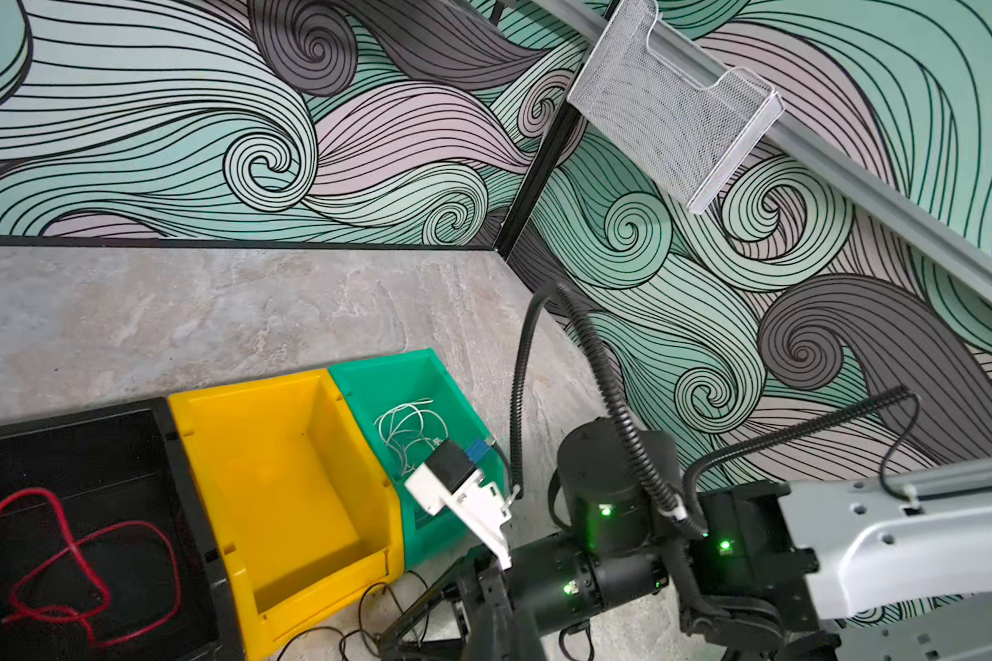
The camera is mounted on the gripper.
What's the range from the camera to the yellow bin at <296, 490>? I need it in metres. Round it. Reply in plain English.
From the lens, the yellow bin at <296, 490> is about 0.39 m away.
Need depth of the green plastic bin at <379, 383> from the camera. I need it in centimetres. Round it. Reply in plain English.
The range from the camera to the green plastic bin at <379, 383> is 44 cm.
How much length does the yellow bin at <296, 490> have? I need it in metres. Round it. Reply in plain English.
The actual length of the yellow bin at <296, 490> is close to 0.18 m.
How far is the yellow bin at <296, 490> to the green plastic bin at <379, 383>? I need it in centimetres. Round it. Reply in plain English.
The estimated distance from the green plastic bin at <379, 383> to the yellow bin at <296, 490> is 12 cm.
